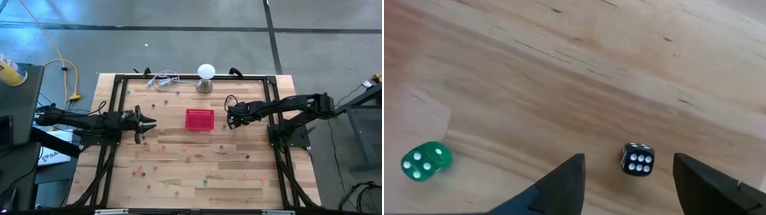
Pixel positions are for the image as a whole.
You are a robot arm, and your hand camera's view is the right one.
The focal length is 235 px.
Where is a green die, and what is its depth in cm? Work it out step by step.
Location: (424, 162)
Opposite edges: (417, 146), (434, 174)
Size in pixels = √((434 - 417)² + (174 - 146)²) = 33 px
True size ≈ 1.5 cm
Depth = focal length · true size / size in pixels = 235 · 1.5 / 33 = 10.7 cm
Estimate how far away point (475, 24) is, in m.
0.109
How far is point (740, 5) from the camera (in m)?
0.118
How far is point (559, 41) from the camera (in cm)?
11.2
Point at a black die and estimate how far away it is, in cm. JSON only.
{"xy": [637, 159], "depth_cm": 11.2}
